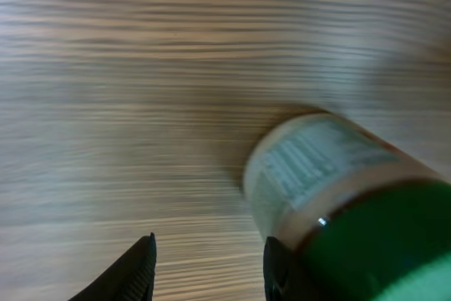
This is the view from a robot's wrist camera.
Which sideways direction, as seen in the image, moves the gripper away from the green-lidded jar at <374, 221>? left
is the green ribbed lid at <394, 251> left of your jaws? No
